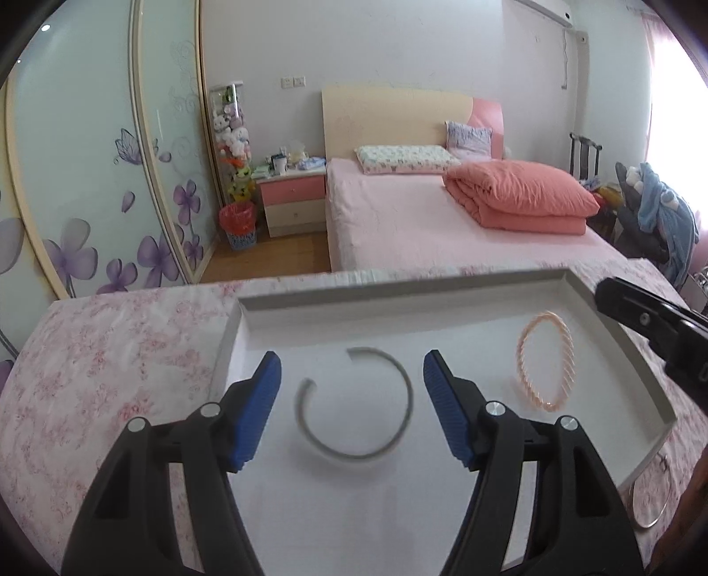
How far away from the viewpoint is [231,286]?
26.8 cm

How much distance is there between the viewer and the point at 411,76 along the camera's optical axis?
1.543 m

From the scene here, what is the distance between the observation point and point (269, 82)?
1472mm

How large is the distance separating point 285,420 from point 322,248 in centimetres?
162.3

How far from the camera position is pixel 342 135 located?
1740mm

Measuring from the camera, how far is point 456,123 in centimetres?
165.6

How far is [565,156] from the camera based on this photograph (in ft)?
6.423

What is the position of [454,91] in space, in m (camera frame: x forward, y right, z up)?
(1.617, 0.802, 1.557)

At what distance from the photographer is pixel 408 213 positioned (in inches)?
43.99

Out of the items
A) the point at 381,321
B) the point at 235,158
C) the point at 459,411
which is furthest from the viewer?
the point at 235,158

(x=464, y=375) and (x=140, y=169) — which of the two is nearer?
(x=464, y=375)

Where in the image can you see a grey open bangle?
(401, 377)

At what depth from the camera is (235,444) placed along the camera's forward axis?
0.065 m

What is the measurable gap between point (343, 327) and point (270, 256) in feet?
5.223

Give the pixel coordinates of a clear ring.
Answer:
(648, 505)

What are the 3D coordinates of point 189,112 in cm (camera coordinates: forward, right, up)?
(127.2, -108.6, 117.1)

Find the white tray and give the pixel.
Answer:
(620, 337)

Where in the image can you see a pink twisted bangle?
(547, 359)

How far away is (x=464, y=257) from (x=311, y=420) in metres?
0.828

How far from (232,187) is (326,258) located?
2.951 feet

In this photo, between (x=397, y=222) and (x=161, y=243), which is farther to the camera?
(x=161, y=243)
